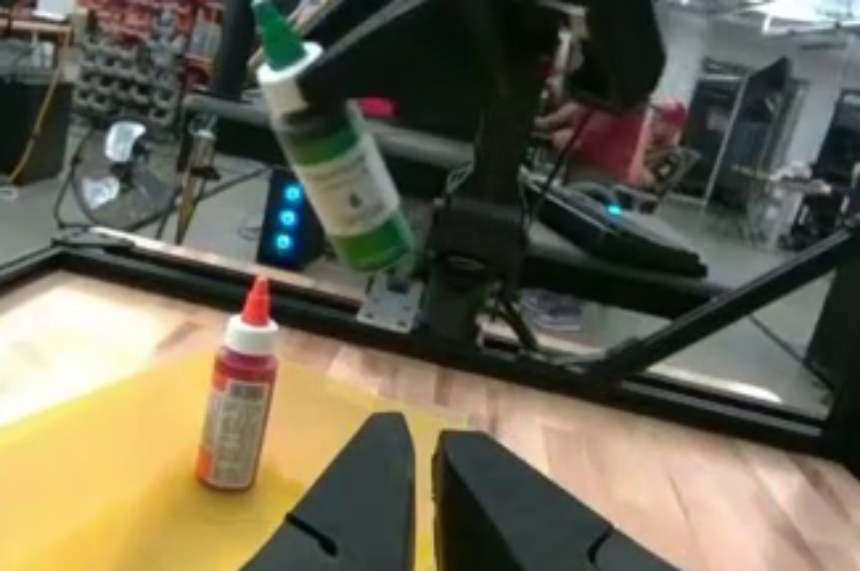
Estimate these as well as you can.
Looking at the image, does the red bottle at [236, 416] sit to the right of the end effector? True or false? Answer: false
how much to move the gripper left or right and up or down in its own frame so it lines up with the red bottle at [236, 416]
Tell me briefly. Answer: You'd move 7.6 cm left and 16.4 cm down.
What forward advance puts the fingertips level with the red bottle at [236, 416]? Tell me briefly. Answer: Close to 32.9 cm.
